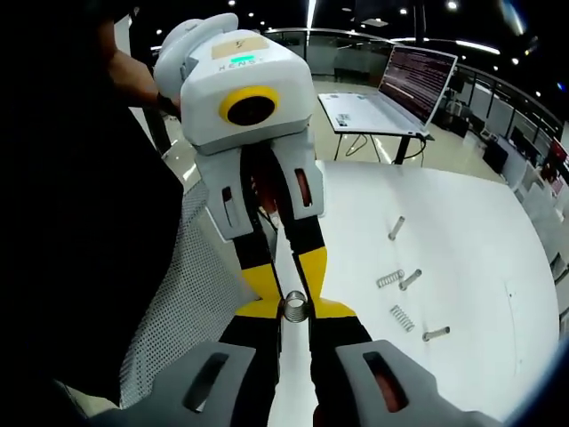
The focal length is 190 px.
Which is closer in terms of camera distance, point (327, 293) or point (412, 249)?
point (327, 293)

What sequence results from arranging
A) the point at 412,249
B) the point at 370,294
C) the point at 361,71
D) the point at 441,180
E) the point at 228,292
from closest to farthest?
the point at 228,292
the point at 370,294
the point at 412,249
the point at 441,180
the point at 361,71

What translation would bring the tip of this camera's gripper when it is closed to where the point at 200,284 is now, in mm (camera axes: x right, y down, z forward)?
(-115, 19, 75)

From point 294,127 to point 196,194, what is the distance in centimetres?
16.5

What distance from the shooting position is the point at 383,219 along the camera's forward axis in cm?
37.1

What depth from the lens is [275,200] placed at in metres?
0.141

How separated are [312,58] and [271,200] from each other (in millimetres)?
6244

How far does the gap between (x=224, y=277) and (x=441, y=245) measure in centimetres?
42.6

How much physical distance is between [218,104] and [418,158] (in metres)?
2.712

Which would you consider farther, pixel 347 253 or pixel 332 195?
pixel 332 195

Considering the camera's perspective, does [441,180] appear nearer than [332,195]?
No

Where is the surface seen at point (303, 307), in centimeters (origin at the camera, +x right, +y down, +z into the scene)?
(0.8, 5.9, 11.4)

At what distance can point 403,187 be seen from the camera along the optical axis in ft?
1.450

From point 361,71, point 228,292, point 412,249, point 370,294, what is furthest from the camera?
point 361,71

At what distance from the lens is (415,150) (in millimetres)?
2189

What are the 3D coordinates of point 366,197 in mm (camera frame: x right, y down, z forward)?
(177, -49, 419)

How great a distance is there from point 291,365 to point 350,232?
25.8cm

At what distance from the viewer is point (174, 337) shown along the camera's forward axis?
0.490 ft

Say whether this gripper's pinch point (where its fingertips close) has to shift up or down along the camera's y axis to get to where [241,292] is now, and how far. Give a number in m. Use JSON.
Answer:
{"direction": "down", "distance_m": 0.051}

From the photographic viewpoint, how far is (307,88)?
0.073m

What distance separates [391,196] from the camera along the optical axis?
0.419 metres

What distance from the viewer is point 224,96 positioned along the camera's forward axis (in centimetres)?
6.2

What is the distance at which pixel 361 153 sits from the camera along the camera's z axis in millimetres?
2061

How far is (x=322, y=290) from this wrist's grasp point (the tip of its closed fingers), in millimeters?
170

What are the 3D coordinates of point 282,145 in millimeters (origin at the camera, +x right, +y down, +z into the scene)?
(-6, -49, 121)

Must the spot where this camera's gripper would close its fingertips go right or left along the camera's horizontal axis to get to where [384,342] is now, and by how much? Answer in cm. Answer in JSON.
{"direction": "right", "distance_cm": 3.2}

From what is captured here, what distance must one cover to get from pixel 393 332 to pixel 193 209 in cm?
33.5
